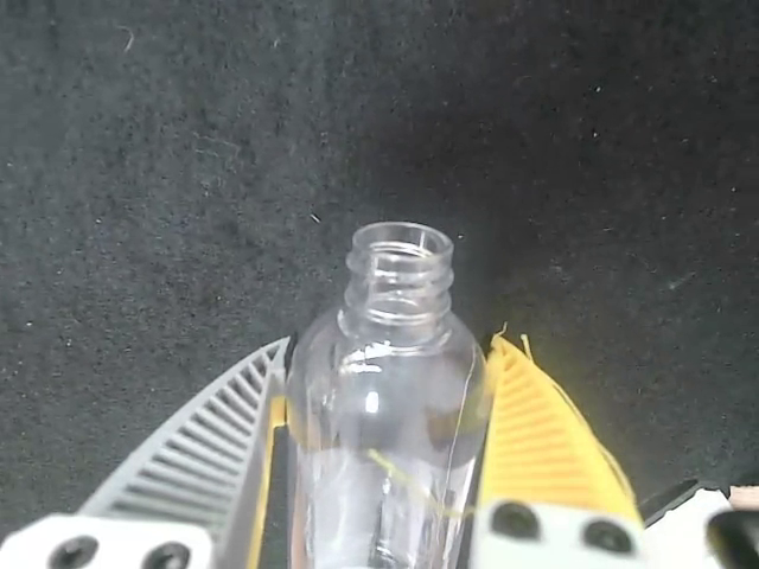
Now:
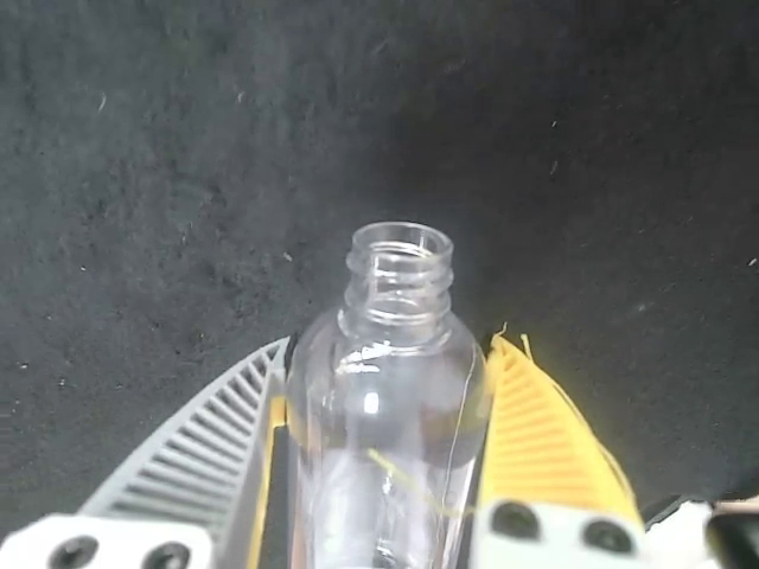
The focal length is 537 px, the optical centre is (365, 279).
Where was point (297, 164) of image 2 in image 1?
[332, 119]
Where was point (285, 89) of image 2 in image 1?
[325, 37]
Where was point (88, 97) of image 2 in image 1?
[116, 36]
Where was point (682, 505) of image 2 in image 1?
[697, 492]
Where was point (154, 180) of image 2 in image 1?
[181, 130]
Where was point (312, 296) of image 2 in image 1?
[337, 262]
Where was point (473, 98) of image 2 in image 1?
[520, 57]
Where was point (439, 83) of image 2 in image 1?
[486, 39]
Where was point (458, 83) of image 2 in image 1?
[506, 40]
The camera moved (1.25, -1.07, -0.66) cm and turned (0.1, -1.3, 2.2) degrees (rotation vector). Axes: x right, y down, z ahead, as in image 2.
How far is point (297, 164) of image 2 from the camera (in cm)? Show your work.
Match in image 1: (332, 119)
Lens distortion: small
With the camera's turn undone = (332, 119) rotated by (-0.1, 1.3, -2.2) degrees = (338, 121)
Parallax in y = 121 − 164 = -43 px
Pixels from centre = 121 − 279 = -158 px
Depth = (focal length × move down − pixels from centre × move ahead) ÷ parallax = (537 × (-1.07) − (-158) × (-0.66)) ÷ (-43) = (-574.59 − 104.28) ÷ (-43) = -678.87 ÷ (-43) = 15.8 cm
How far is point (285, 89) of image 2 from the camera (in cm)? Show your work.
Match in image 1: (325, 37)
Lens distortion: small
With the camera's turn undone = (325, 37) rotated by (-0.1, 1.3, -2.2) degrees = (328, 40)
Parallax in y = 40 − 89 = -49 px
Pixels from centre = 40 − 279 = -239 px
Depth = (focal length × move down − pixels from centre × move ahead) ÷ parallax = (537 × (-1.07) − (-239) × (-0.66)) ÷ (-49) = (-574.59 − 157.74) ÷ (-49) = -732.33 ÷ (-49) = 14.9 cm
